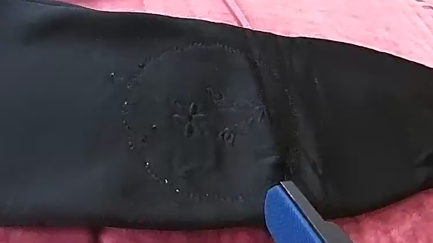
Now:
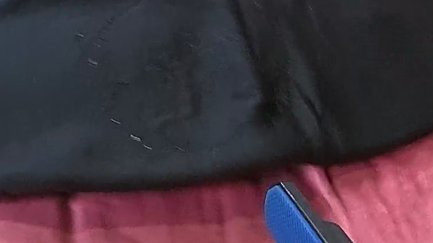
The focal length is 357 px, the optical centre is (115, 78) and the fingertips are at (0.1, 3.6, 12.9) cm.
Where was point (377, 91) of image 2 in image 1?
[365, 160]
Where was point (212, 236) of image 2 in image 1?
out of view
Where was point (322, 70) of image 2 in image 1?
[324, 137]
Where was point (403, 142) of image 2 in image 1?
[382, 204]
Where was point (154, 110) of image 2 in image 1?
[182, 157]
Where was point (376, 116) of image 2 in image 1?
[363, 181]
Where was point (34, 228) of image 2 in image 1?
out of view
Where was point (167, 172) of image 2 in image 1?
[195, 217]
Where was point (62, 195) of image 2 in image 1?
[92, 229]
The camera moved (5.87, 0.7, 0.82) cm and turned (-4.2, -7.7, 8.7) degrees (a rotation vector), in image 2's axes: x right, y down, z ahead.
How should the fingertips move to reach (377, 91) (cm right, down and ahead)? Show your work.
In image 1: (365, 160)
Lens distortion: too large to triangulate
Depth ≈ 19.4 cm
Right of the camera ≈ 17.8 cm
Down from the camera ≈ 0.9 cm
From the fingertips = (right, down, depth) − fingertips = (17.8, 0.9, 19.4) − (0.1, 3.6, 12.9) = (17.7, -2.7, 6.5) cm
Between the fingers? no
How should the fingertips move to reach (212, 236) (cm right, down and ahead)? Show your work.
In image 1: out of view, so can't triangulate
Depth ≈ 17.5 cm
Right of the camera ≈ 5.3 cm
Down from the camera ≈ 8.6 cm
From the fingertips = (right, down, depth) − fingertips = (5.3, 8.6, 17.5) − (0.1, 3.6, 12.9) = (5.2, 5.0, 4.6) cm
Between the fingers? no
